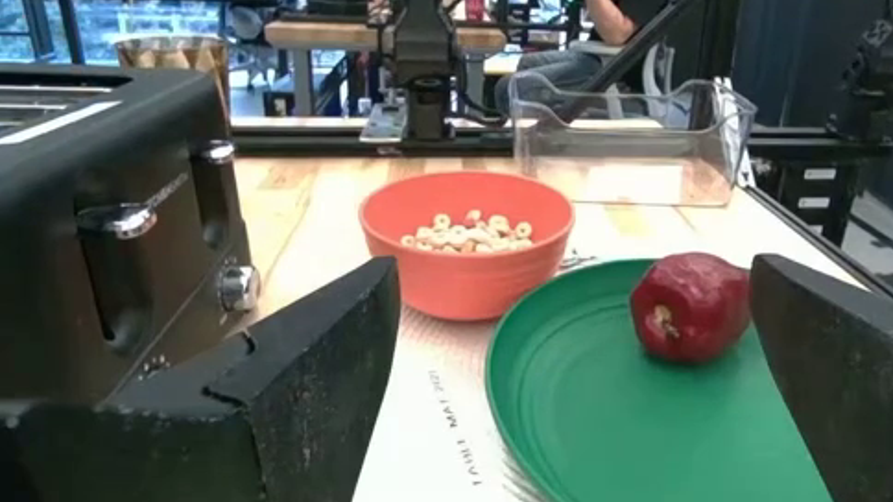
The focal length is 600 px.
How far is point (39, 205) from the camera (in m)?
0.212
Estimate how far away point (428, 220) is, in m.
0.470
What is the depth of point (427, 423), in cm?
32.3
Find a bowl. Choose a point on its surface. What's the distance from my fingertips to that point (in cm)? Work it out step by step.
Where the fingertips would meet: pixel (577, 285), depth ≈ 11.0 cm
Bowl: pixel (462, 286), depth ≈ 36.7 cm
Ahead = object depth - fingertip depth = 36.7 - 11.0 = 25.7 cm
Right of the fingertips ≈ -4.7 cm
Down from the fingertips ≈ 4.6 cm
Total distance = √(ahead² + right² + down²) = √(25.7² + (-4.7)² + 4.6²) = 26.5 cm
